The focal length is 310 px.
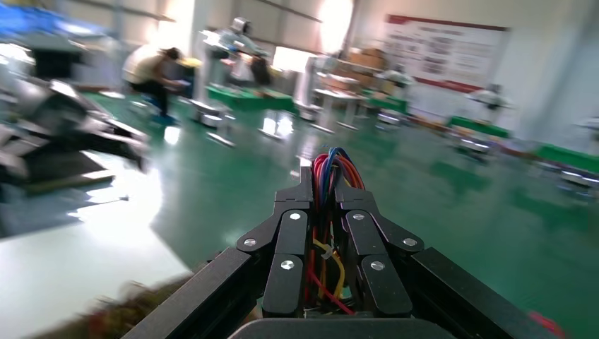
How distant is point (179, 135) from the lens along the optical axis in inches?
156.44

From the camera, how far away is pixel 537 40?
21.746 feet

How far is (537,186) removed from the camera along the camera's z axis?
5.04m

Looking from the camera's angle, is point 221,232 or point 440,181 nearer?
point 221,232

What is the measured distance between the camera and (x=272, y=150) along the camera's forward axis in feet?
13.04

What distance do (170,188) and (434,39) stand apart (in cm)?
761.6

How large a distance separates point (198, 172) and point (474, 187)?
12.248ft

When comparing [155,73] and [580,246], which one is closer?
[580,246]

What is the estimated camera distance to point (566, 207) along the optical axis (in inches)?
169.23

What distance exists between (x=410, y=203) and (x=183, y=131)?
3044 millimetres

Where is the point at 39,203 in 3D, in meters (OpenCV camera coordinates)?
(-1.315, 0.151, 1.531)

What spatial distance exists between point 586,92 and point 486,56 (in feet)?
6.89

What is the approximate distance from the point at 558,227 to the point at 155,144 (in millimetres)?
4809

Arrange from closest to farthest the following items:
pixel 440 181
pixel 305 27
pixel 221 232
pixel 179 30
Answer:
pixel 221 232 → pixel 440 181 → pixel 179 30 → pixel 305 27

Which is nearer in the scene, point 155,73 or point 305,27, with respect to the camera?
point 155,73

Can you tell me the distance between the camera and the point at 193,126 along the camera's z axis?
4.39m

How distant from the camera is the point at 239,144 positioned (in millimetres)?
4016

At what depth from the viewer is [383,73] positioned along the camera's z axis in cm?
829.2

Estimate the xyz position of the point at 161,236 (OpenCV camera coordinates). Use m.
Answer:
(-0.956, 0.431, 2.089)

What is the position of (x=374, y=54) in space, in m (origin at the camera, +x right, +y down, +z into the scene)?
(1.930, -3.166, 8.216)

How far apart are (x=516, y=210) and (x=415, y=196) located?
4.313ft

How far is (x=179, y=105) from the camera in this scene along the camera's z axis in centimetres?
539.6

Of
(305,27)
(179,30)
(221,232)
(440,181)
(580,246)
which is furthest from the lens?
(305,27)
